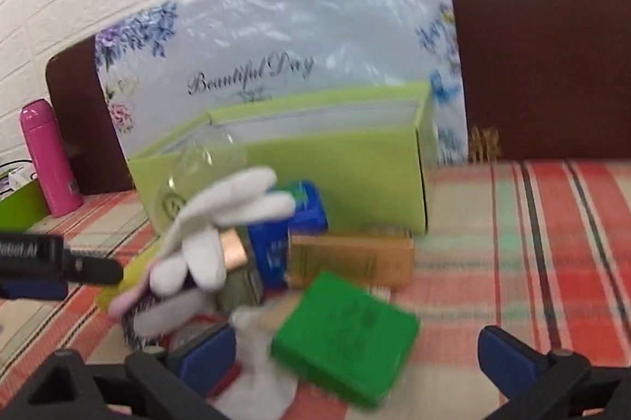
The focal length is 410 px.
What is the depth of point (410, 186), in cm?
29.1
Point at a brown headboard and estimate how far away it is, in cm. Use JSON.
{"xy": [544, 51], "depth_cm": 35.4}
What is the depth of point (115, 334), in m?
0.268
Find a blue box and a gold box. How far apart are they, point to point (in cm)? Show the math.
Blue box: at (294, 226), depth ≈ 26.5 cm
Gold box: at (354, 261), depth ≈ 25.7 cm
Offset across the image ≈ 4.5 cm
Depth offset = 26.5 - 25.7 = 0.8 cm
Total distance = √(offset across the image² + depth offset²) = √(4.5² + 0.8²) = 4.6 cm
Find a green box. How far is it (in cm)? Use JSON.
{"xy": [348, 340], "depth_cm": 19.8}
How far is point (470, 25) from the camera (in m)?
0.360
